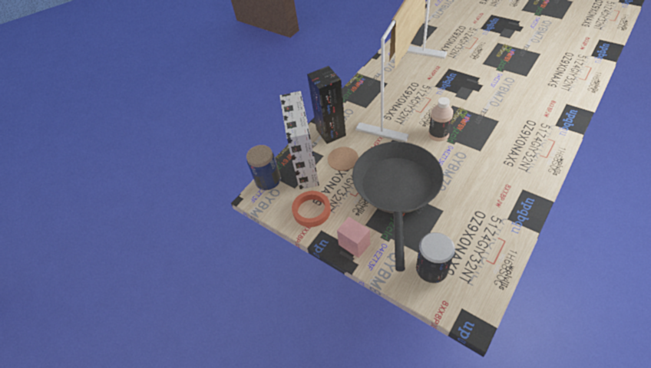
How long would a straight line from the can near (x=434, y=257) to the pan near (x=398, y=183) be? (Unit: inches) A rough figure will do. Number only.
12
distance from camera to the surface at (x=308, y=103)? (Unit: inches) A rough figure will do. Number only.
91
Depth reading at the pan near (x=398, y=183)? (Unit: inches) A rough figure will do. Number only.
44
